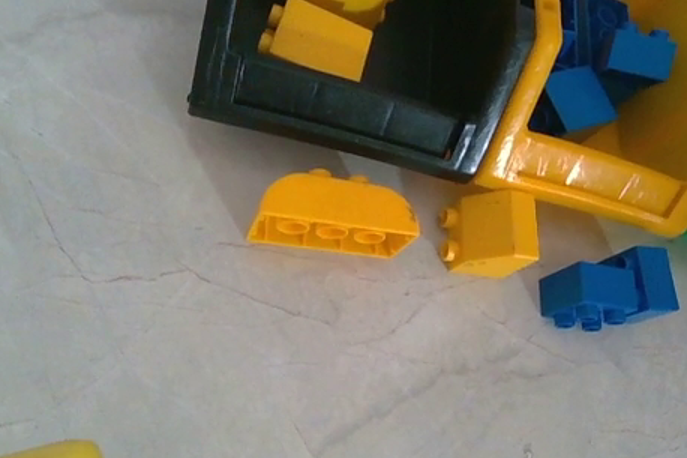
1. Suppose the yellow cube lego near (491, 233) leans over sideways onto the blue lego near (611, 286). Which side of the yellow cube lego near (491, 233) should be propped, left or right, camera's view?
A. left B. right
B.
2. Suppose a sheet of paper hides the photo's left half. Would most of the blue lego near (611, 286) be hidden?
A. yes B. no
B.
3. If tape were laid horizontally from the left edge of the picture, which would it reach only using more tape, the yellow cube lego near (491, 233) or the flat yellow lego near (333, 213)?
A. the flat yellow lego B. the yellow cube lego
B.
